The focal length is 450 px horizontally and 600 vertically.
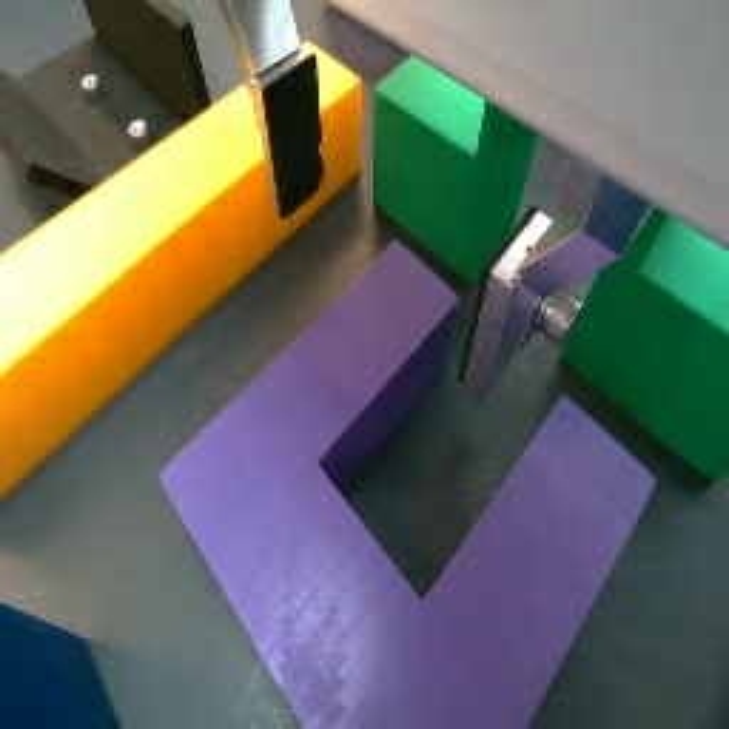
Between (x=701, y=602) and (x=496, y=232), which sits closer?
(x=701, y=602)

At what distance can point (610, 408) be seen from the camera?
0.166 meters

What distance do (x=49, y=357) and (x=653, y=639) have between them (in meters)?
0.202

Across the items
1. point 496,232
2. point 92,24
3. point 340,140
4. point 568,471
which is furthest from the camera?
point 92,24

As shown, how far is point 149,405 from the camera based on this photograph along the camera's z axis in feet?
0.562

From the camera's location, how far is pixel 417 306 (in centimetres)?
15.0

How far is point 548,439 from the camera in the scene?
12.8 cm

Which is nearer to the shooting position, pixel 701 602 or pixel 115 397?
pixel 701 602

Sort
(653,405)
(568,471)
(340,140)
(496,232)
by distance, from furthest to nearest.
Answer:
(340,140)
(496,232)
(653,405)
(568,471)

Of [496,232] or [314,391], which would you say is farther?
[496,232]

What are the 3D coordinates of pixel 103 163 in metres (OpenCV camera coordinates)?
(-0.128, -0.076, 0.224)

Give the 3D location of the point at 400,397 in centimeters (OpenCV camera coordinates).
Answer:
(1.5, 0.9, 15.3)

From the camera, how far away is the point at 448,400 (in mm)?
169

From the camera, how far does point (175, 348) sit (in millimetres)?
182

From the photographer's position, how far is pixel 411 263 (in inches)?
6.23

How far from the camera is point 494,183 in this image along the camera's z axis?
159 millimetres

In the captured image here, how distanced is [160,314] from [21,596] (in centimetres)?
8.4

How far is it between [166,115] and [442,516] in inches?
8.38

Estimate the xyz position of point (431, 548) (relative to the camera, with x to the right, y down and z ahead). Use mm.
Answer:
(25, 45, 146)

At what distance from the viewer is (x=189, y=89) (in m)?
0.217

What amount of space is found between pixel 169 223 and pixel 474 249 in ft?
0.388

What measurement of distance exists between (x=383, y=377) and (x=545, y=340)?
8.0 centimetres

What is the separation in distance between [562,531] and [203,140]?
0.546ft
